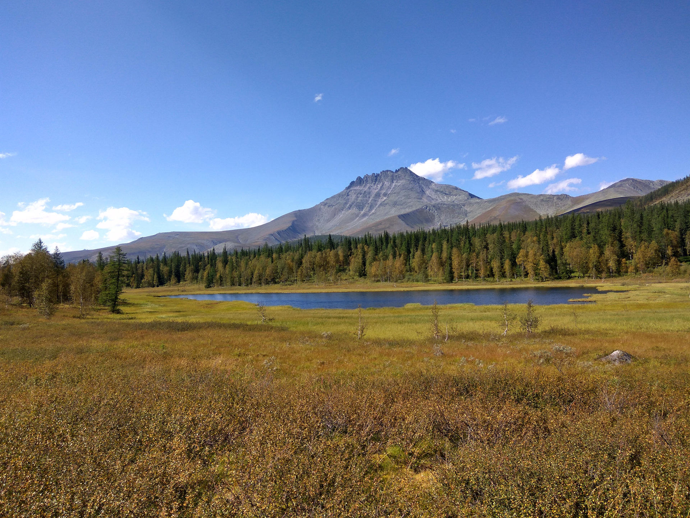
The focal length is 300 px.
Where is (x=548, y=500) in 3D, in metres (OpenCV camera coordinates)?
(2.67, 3.16, 3.99)

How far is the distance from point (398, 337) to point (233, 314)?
34554mm

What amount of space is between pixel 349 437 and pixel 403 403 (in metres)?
2.15

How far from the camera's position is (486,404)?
757 centimetres

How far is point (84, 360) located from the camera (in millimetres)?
14953

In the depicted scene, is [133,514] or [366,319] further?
[366,319]

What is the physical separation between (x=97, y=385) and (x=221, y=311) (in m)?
55.5

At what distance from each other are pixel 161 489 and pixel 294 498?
6.42 feet

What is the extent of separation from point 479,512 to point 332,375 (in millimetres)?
9786

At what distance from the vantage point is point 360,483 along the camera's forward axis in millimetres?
4363

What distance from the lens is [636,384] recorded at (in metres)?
9.95

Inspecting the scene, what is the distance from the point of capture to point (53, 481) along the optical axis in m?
4.35

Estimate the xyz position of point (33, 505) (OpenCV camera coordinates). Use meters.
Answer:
(-3.75, 2.97, 3.67)

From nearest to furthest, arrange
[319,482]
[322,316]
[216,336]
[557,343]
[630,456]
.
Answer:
[319,482]
[630,456]
[557,343]
[216,336]
[322,316]

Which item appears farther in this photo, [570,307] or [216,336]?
[570,307]

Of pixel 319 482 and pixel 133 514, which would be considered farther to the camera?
pixel 319 482

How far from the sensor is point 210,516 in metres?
3.83

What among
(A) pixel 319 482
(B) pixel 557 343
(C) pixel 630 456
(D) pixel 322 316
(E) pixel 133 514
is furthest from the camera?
(D) pixel 322 316

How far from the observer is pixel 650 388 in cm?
946

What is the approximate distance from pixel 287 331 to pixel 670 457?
30.0m

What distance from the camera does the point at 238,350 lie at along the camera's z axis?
67.8 ft

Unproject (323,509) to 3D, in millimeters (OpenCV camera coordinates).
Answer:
(-284, 3382, 4121)

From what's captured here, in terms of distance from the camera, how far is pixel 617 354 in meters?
16.4
